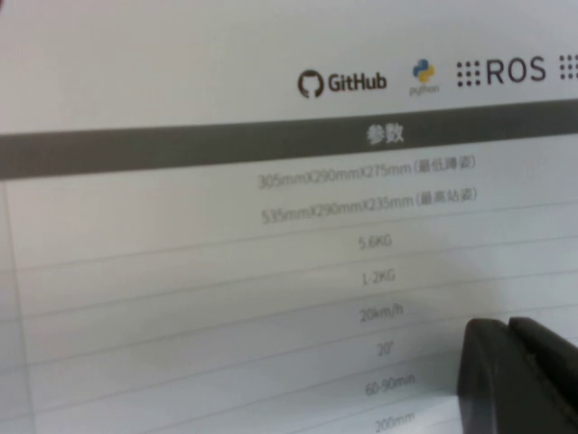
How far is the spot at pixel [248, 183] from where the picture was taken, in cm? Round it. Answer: 11 cm
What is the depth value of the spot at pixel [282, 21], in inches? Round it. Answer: 4 in
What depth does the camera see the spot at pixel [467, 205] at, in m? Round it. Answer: 0.13 m
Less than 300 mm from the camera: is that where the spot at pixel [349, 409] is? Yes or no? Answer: Yes
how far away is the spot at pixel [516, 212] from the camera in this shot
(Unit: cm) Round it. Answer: 14 cm
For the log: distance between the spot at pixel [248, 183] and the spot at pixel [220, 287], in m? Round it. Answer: 0.02 m
